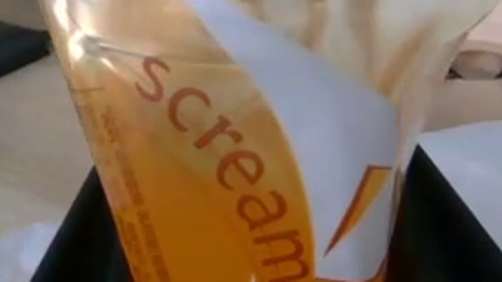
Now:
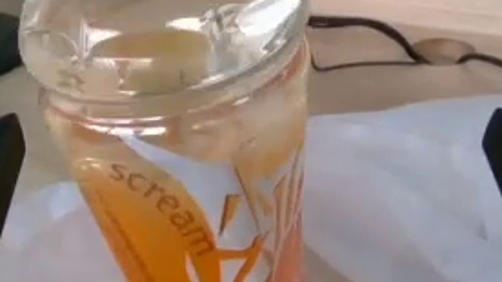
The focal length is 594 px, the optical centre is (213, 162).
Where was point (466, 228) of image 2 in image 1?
out of view
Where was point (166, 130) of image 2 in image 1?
moved
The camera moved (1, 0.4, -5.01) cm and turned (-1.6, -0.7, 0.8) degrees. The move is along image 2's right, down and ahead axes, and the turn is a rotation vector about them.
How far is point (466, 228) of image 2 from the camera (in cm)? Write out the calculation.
Match in image 1: out of view, so can't triangulate
Estimated depth: about 24.4 cm
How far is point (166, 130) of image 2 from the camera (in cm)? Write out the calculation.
Match in image 1: it moved, so can't triangulate
Estimated depth: about 9.9 cm
